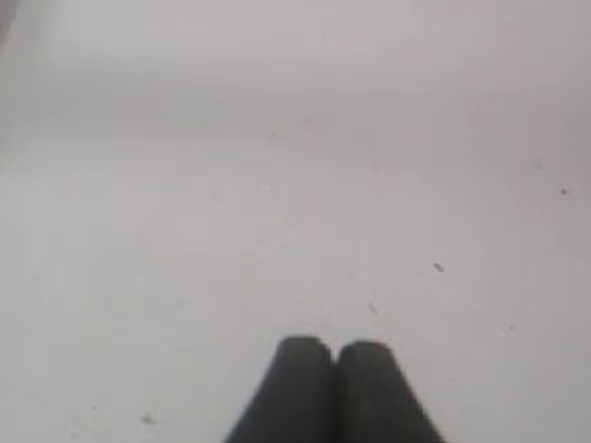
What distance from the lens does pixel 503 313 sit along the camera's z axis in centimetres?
34.6

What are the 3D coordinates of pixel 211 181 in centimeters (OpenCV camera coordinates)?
(-3.4, -1.6, 39.7)

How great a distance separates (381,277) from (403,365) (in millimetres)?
42

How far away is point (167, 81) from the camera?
452mm

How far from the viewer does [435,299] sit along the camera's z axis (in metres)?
0.351

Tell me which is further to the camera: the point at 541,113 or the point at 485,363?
the point at 541,113

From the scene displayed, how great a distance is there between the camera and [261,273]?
1.172 ft

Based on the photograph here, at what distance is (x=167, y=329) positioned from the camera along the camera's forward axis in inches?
13.18

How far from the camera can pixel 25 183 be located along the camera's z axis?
1.283ft

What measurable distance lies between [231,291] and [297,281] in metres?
0.024

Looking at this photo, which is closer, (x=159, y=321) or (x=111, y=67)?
(x=159, y=321)

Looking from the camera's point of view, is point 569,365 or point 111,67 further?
point 111,67

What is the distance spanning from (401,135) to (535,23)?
0.132m

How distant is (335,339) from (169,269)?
0.067 meters

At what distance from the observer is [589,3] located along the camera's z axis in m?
0.528

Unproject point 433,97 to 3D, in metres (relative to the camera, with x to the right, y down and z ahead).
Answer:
(0.064, -0.057, 0.451)

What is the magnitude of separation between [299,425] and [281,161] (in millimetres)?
317

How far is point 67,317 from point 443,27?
0.261 meters

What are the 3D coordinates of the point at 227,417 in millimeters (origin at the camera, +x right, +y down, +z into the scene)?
(-21, 60, 309)

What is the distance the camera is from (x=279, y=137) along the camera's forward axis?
42.2 cm

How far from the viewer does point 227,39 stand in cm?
48.2
